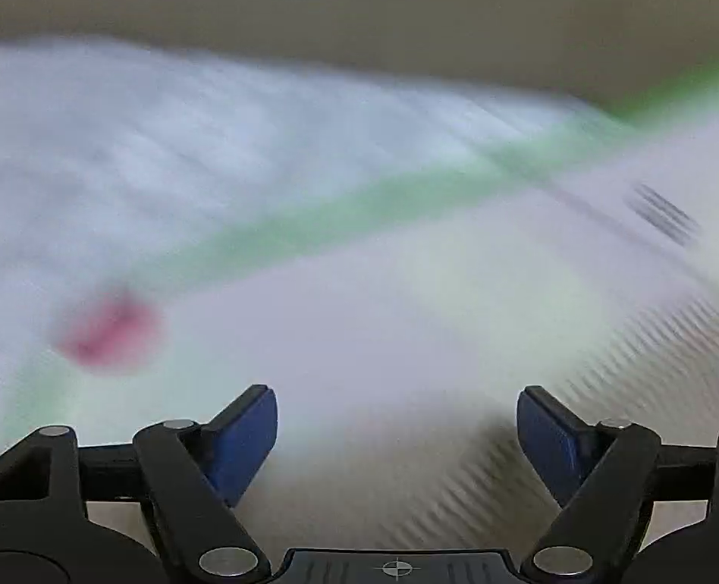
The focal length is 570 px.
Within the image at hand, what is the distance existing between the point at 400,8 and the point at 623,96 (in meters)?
0.195

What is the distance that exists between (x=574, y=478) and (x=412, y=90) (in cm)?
31.9

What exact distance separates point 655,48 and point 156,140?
370 millimetres

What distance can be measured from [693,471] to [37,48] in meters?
0.526

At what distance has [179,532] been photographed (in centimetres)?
6.8

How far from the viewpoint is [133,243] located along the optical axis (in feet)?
0.848

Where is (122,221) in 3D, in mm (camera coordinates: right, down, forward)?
(-125, -35, 271)

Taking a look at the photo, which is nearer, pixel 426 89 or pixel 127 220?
pixel 127 220

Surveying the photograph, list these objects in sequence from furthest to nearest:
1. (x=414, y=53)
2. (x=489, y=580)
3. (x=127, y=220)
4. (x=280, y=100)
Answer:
(x=414, y=53), (x=280, y=100), (x=127, y=220), (x=489, y=580)

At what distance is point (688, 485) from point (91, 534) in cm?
9.4

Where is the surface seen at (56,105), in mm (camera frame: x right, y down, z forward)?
(-220, -129, 339)

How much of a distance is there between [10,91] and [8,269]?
200mm

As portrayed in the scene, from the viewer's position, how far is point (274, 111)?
0.341m

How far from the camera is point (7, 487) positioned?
0.248 feet

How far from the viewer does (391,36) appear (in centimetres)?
42.1

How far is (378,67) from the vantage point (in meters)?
0.442

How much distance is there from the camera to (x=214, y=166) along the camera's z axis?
300 millimetres

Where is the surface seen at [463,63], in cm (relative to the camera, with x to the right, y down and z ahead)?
(8.3, -18.6, 41.9)

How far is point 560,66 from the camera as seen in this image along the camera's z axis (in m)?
0.395

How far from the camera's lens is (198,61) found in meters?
0.383

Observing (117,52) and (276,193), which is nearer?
(276,193)

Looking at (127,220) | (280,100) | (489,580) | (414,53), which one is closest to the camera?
(489,580)
